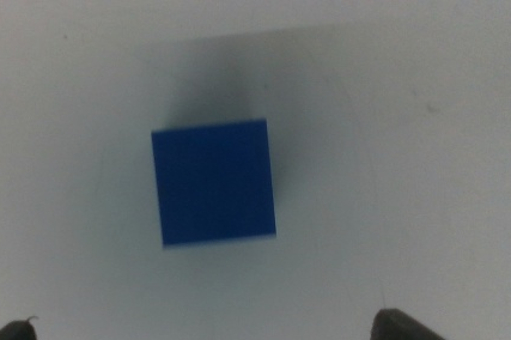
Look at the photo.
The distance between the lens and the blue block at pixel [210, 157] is 23.2 centimetres.
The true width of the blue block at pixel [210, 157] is 4.9 centimetres.
